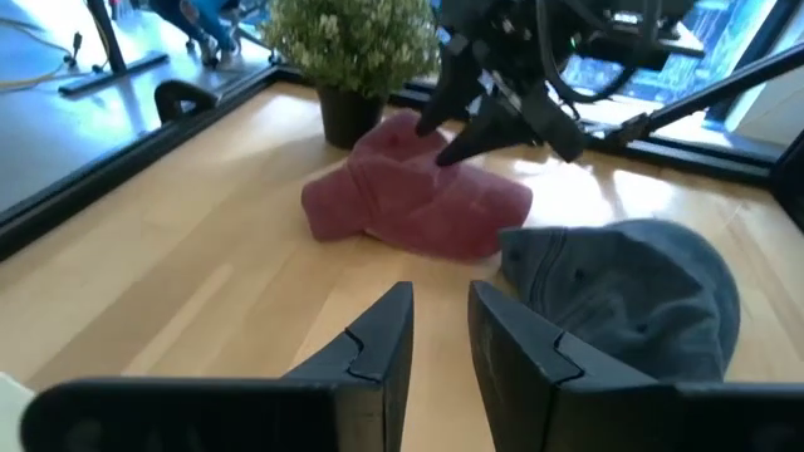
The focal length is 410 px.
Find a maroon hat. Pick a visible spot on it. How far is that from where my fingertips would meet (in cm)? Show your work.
Where the fingertips would meet: pixel (443, 301), depth ≈ 11.0 cm
Maroon hat: pixel (434, 209), depth ≈ 37.2 cm
Forward = object depth − fingertip depth = 37.2 − 11.0 = 26.2 cm
Right of the fingertips ≈ 1.6 cm
Down from the fingertips ≈ -3.9 cm
Total distance = √(forward² + right² + down²) = √(26.2² + 1.6² + (-3.9)²) = 26.5 cm
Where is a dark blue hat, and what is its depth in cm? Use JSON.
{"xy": [626, 281], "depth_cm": 31.5}
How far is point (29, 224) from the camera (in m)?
0.337
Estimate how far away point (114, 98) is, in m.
2.407
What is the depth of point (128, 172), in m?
0.418
